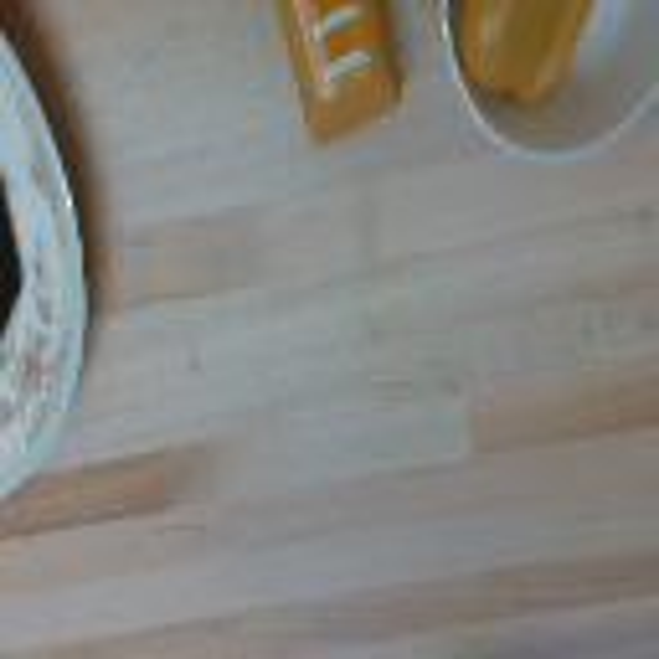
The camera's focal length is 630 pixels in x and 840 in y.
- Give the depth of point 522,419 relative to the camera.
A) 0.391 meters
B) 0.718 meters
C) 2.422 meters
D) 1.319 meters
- A)
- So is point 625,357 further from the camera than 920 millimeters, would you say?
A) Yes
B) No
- B)
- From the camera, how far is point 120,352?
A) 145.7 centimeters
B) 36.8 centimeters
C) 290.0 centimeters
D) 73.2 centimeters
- B)
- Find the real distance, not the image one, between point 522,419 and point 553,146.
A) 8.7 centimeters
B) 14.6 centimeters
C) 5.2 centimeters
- B)
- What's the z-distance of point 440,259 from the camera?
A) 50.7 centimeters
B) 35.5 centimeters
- B)
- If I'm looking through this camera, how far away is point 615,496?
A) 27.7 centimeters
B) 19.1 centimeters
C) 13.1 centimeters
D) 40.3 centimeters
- D)
